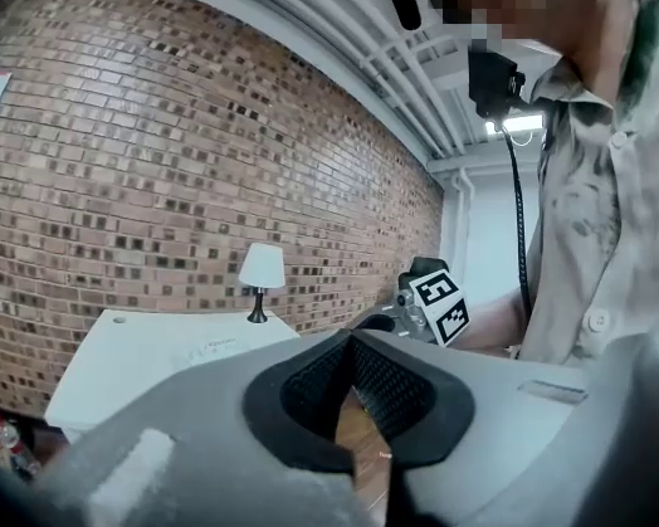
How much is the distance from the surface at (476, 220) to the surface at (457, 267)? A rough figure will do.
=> 613 mm
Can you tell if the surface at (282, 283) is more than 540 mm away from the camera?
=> yes
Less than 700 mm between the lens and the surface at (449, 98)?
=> no
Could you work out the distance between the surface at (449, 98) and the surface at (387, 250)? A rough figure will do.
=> 1550 mm
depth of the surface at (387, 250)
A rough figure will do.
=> 1473 mm
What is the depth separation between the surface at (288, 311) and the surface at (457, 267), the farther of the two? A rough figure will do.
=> 981 mm
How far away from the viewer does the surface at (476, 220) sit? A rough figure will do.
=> 1833 mm
